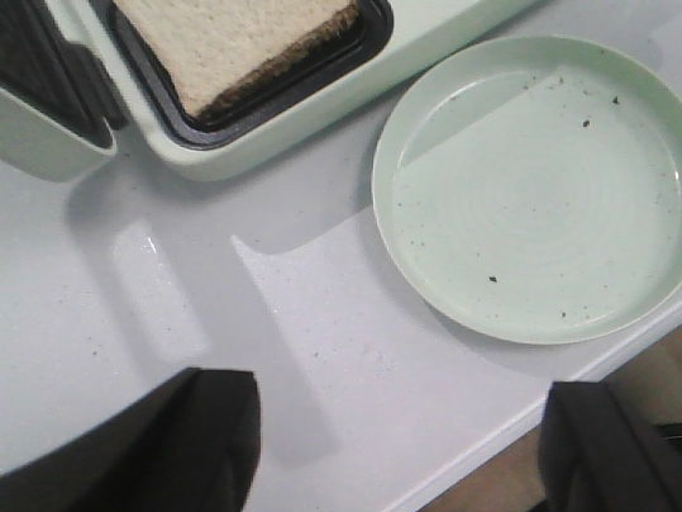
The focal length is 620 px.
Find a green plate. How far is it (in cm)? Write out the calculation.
Pixel: (544, 184)
Edges: (543, 37), (543, 342)
Apparent size = 342 − 37 = 305 px
Actual size ≈ 18.3 cm
Distance from the camera = focal length × actual size / apparent size = 620 × 18.3 / 305 = 37.2 cm
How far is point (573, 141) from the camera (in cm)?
36.8
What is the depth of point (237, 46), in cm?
31.5
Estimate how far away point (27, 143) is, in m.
0.25
